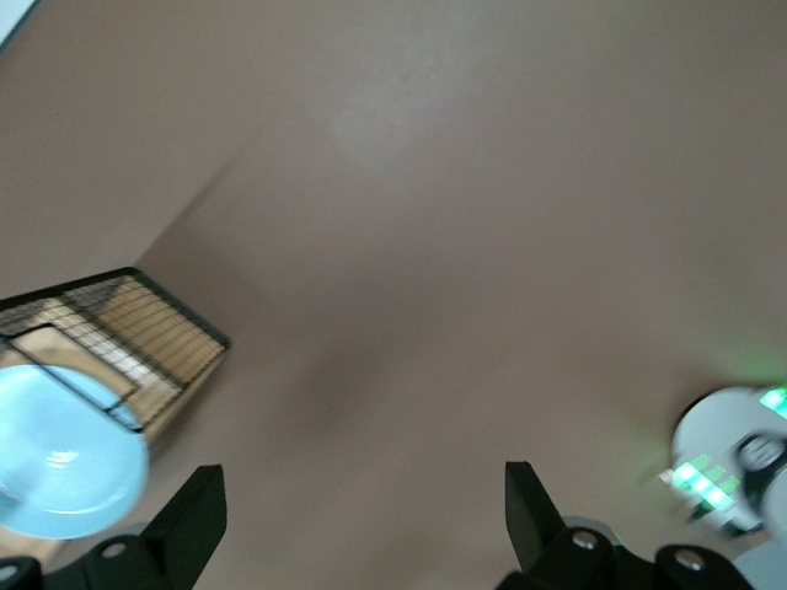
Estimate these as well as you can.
Operator: gripper has to go right for the plate at [71, 466]? True or false?
Robot: false
Operator: Estimate the distance from the camera to the plate at [71, 466]. (in centimetres)
Robot: 46.3 centimeters
